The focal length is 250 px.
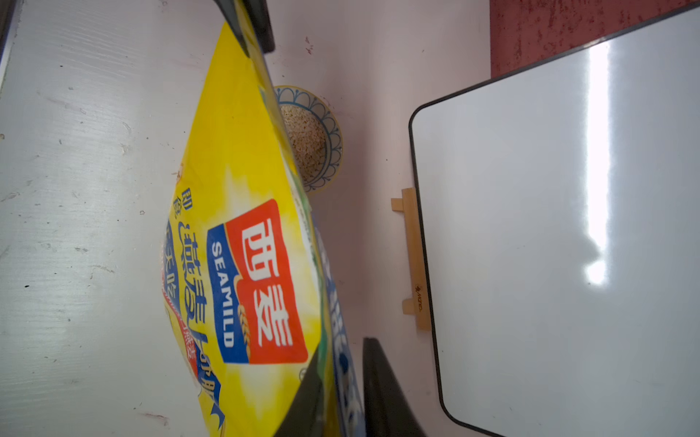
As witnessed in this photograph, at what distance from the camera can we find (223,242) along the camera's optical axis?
136 millimetres

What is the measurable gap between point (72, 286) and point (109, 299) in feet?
0.103

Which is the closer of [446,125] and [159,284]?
[159,284]

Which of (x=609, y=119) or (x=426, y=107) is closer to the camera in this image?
(x=609, y=119)

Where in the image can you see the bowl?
[334,129]

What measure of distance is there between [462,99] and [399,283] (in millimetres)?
265

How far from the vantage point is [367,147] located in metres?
0.395

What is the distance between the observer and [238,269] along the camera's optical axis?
0.424ft

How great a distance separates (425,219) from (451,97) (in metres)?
0.158

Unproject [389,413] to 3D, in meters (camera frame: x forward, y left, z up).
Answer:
(0.062, -0.011, -0.047)

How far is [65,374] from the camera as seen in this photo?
0.748 feet

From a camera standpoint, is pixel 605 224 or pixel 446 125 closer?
pixel 605 224

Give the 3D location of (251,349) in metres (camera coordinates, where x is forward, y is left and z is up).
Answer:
(0.125, 0.048, -0.064)

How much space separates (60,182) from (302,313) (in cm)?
29.9

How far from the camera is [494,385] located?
31.0 centimetres

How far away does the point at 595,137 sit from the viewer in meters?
0.251

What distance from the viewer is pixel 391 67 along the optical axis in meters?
0.431

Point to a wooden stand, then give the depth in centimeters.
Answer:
[415,260], 35.2 centimeters

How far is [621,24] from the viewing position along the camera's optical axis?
38.4 centimetres
